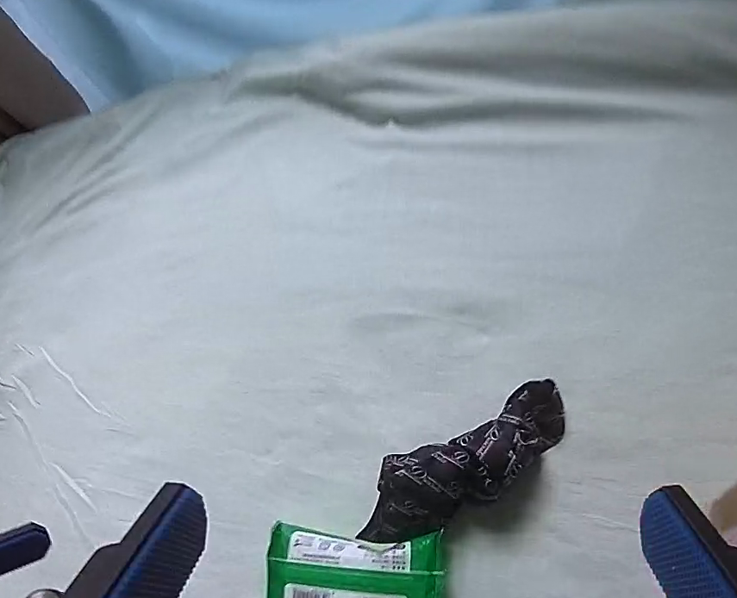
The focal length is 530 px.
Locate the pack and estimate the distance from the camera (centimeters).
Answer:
(357, 588), 25.0 centimeters

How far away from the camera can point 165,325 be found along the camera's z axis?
0.43 m

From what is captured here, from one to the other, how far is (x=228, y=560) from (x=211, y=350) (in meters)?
0.16

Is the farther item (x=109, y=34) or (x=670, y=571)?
(x=109, y=34)

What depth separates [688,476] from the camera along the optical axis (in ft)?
0.81

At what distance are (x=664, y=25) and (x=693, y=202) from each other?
0.656ft

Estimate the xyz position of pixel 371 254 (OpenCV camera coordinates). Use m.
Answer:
(0.002, -0.033, 0.395)

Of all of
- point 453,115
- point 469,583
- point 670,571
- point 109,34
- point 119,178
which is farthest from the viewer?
point 109,34

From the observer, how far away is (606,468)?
26.6cm

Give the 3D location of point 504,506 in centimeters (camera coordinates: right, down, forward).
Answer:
(7.6, 11.7, 27.6)

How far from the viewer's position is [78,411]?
16.41 inches

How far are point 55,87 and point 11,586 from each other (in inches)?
35.11

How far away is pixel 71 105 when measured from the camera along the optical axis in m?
0.90

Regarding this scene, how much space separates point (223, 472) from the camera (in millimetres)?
343

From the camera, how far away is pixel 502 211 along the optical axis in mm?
377

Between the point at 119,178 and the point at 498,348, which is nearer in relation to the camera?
the point at 498,348

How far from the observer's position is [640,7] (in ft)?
1.31

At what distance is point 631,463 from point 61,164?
0.79 meters
